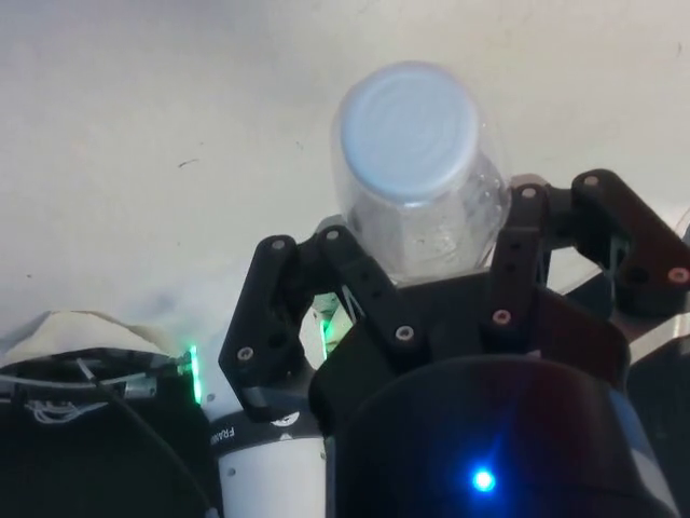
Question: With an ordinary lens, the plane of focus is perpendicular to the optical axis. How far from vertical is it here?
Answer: Approximately 23°.

